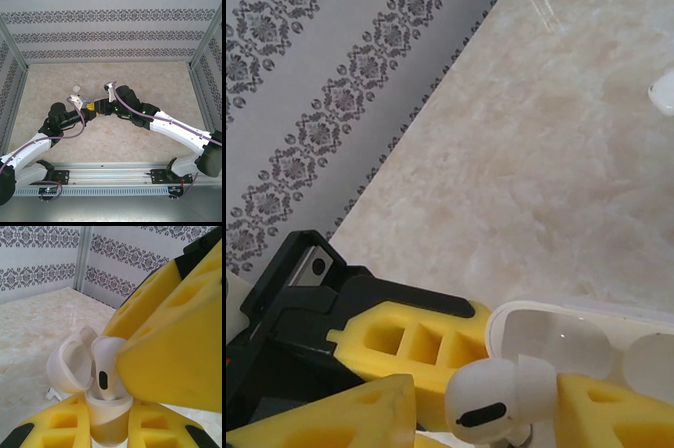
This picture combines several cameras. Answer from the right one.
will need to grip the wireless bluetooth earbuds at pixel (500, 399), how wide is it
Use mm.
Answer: 15 mm
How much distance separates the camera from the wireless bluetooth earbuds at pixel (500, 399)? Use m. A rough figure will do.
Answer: 0.08 m
